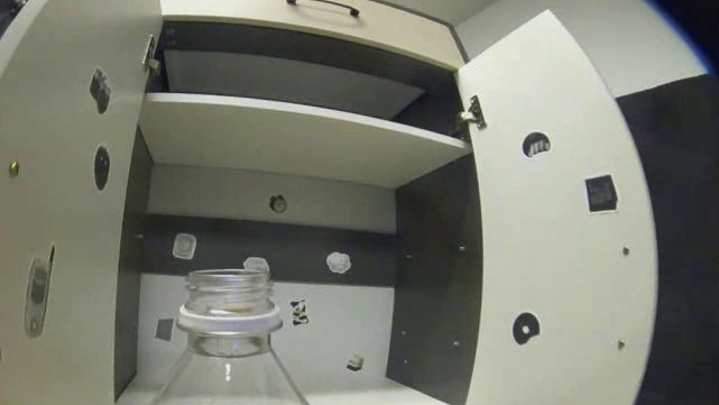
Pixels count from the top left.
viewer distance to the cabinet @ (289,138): 524 millimetres
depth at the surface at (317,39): 505 millimetres
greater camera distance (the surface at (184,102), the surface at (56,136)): the surface at (184,102)
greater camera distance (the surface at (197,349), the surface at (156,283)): the surface at (156,283)
